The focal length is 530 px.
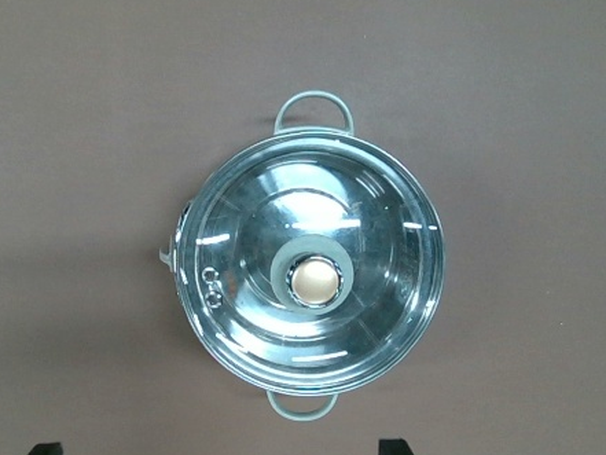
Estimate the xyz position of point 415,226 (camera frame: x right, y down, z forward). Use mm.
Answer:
(106, -1, 518)

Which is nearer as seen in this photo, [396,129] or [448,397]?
[396,129]

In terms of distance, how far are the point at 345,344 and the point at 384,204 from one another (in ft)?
0.48

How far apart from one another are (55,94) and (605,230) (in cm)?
64.1

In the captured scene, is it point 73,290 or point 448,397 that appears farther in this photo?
point 448,397

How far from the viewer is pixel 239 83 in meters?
0.59

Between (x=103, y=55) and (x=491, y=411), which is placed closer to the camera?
(x=103, y=55)

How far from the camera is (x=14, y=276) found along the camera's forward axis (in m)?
0.59

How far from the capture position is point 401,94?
0.60 m

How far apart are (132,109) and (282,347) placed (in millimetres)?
307

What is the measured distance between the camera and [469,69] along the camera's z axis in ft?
1.99

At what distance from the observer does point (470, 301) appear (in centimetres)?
63.7

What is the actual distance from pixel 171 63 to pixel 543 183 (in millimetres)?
437

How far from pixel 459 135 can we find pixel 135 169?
1.195 ft

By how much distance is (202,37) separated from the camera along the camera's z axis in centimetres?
57.9

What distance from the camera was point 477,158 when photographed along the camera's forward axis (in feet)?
2.03

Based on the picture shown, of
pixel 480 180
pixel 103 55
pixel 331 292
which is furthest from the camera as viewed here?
pixel 480 180

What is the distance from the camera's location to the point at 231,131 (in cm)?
59.2

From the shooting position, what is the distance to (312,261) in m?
0.44

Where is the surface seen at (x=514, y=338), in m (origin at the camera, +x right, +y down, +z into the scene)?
(0.250, 0.133, 0.647)

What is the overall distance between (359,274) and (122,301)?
0.28 m

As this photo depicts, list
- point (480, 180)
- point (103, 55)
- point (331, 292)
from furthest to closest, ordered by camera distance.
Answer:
point (480, 180), point (103, 55), point (331, 292)

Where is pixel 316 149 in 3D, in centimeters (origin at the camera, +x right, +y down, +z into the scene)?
(1.2, -7.0, 49.0)
